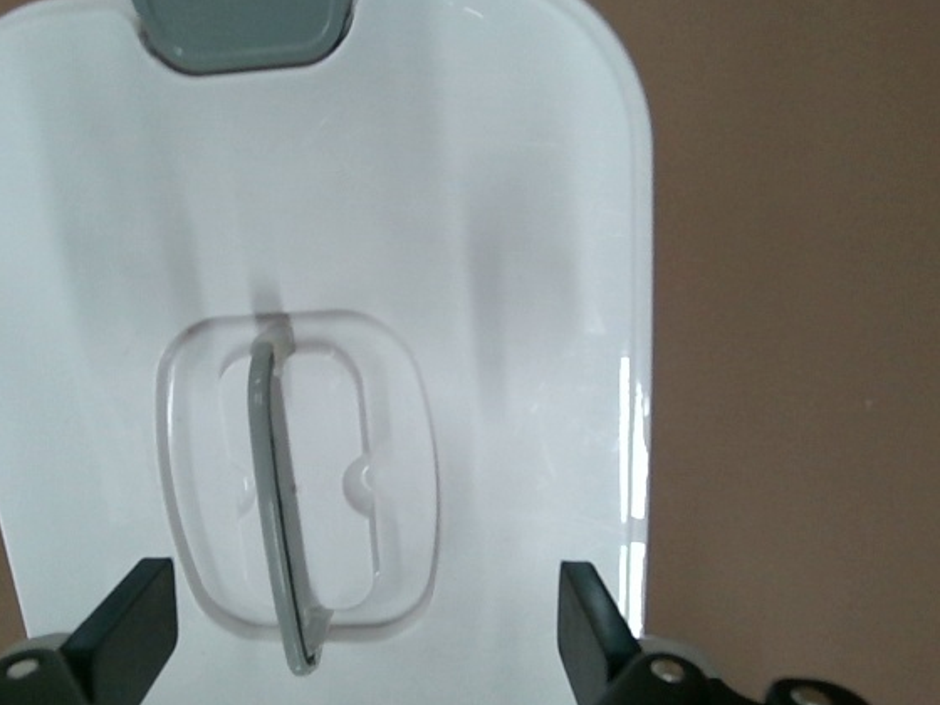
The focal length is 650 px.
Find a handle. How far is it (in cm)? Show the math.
Pixel: (304, 618)
Edge pixels: (263, 331), (309, 672)
Span in pixels = √((309 − 263)² + (672 − 331)²) = 344 px
Physical span ≈ 11.8 cm
Depth = focal length × physical span ÷ span in pixels = 650 × 11.8 ÷ 344 = 22.3 cm
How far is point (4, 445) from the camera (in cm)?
23.2
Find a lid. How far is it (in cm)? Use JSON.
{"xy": [329, 292], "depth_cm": 20.6}
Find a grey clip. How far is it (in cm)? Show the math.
Pixel: (259, 10)
Edge pixels: (144, 24), (351, 2)
Span in pixels = √((351 − 144)² + (24 − 2)²) = 208 px
Physical span ≈ 6.0 cm
Depth = focal length × physical span ÷ span in pixels = 650 × 6.0 ÷ 208 = 18.8 cm
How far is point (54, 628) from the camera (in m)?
0.251
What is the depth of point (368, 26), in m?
0.184
